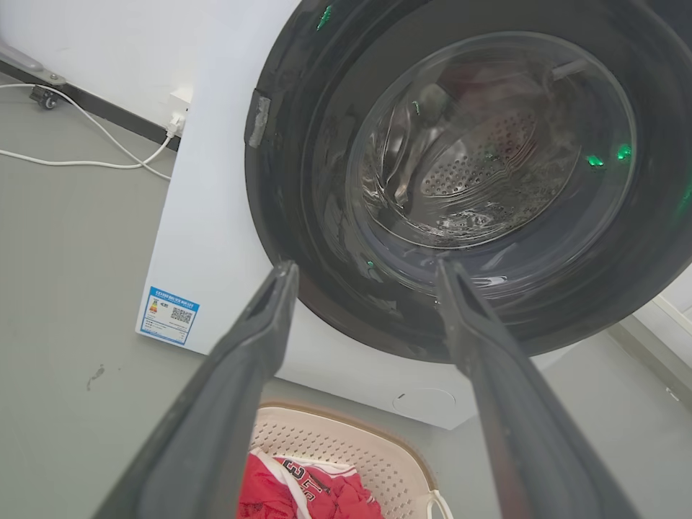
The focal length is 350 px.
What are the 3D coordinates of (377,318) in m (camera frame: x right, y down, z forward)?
(0.041, 0.077, 0.463)

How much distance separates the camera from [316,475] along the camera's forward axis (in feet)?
1.655

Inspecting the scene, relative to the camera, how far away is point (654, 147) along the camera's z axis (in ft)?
1.013

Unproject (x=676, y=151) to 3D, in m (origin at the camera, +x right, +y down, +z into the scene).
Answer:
(0.319, -0.105, 0.304)

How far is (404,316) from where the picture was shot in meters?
0.462

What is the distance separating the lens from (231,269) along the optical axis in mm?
474

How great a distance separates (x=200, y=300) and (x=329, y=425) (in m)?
0.250

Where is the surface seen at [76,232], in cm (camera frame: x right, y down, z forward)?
(-51.7, -5.2, 70.3)

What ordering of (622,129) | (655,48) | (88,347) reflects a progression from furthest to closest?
(88,347) > (622,129) > (655,48)

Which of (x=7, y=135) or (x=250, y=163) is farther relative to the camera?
(x=7, y=135)

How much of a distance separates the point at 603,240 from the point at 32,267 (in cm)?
85.4

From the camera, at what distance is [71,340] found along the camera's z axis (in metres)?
0.558

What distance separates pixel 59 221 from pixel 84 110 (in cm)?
46.1

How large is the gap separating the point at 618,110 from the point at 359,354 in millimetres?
461

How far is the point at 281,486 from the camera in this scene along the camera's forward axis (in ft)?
1.501

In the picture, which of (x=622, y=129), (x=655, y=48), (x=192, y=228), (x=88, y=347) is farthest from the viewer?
(x=88, y=347)

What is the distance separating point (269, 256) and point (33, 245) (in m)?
0.516

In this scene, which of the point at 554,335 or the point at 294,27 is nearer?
the point at 294,27

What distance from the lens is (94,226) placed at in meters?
0.728

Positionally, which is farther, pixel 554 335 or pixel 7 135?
pixel 7 135

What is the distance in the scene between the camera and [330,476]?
1.677 ft

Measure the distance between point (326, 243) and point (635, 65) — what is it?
13.38 inches

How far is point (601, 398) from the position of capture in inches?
43.63
